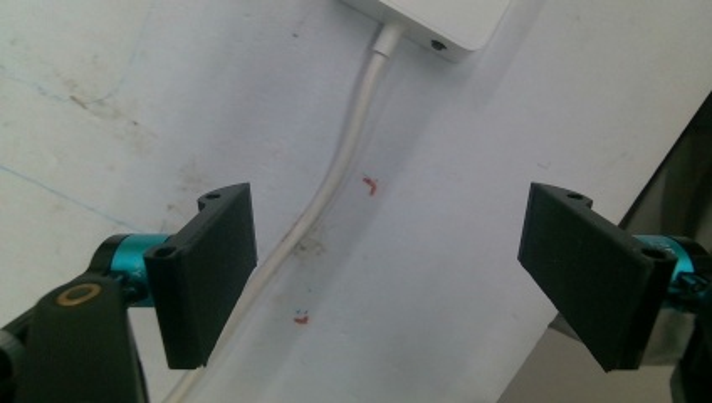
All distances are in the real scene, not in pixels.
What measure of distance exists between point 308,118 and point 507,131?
0.12m

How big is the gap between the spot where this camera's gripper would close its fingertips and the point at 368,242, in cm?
11.2

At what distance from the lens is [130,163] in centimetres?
21.5

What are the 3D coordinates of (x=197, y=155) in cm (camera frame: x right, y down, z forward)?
(-9.3, -2.7, 21.4)

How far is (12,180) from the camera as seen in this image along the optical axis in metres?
0.22

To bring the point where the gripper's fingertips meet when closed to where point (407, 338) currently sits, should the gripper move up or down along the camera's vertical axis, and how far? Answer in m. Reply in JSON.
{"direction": "down", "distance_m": 0.082}

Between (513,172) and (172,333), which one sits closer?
(172,333)

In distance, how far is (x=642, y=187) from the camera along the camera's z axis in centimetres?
21.7

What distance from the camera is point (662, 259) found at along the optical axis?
0.07 meters

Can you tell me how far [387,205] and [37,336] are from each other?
0.587ft

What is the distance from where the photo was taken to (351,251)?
225mm

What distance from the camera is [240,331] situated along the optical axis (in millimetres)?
236

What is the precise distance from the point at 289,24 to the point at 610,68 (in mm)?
181

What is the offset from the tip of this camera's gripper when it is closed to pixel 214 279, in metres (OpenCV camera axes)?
(-0.042, 0.010, -0.031)

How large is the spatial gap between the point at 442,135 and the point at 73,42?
214 millimetres

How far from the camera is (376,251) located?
8.87 inches

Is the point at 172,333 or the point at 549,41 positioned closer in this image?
the point at 172,333

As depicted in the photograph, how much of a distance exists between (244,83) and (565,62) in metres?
0.18

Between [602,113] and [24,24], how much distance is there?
12.91 inches

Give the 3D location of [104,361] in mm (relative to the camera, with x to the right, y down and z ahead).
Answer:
(-35, 22, 50)

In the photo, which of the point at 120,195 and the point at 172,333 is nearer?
the point at 172,333

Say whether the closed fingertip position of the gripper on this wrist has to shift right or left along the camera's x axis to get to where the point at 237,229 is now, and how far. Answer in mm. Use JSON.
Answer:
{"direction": "left", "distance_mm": 41}

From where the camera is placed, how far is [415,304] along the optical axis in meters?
0.23

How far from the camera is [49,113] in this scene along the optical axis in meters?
0.21

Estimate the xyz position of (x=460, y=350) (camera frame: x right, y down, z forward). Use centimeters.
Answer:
(6.9, 9.8, 23.9)
